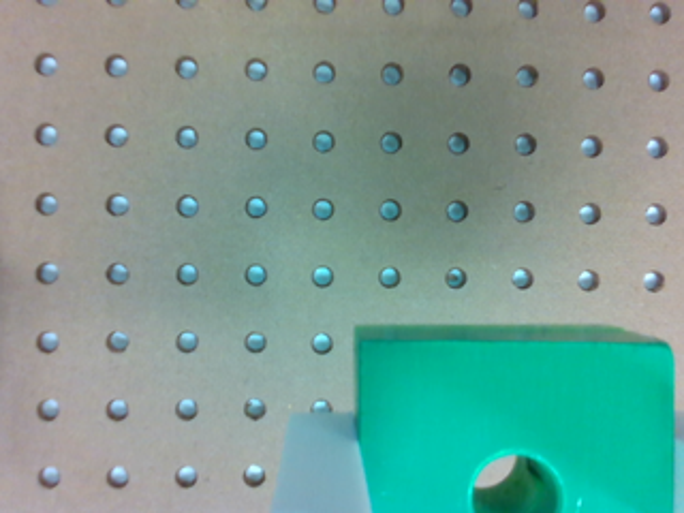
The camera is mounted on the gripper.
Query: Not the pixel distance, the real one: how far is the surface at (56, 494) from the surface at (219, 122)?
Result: 5.9 in.
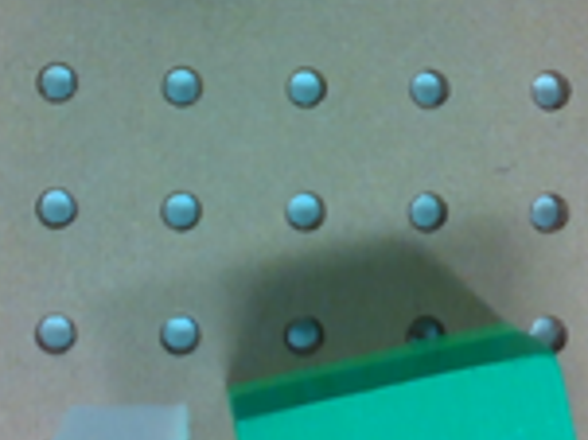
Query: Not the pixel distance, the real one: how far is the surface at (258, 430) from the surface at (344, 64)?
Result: 3.0 in.
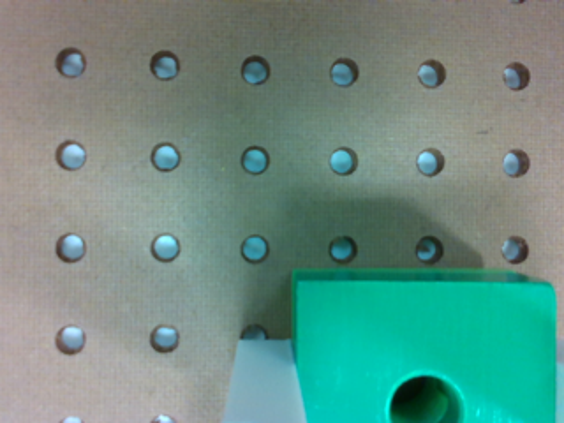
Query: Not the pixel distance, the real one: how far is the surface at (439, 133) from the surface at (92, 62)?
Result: 3.9 in.
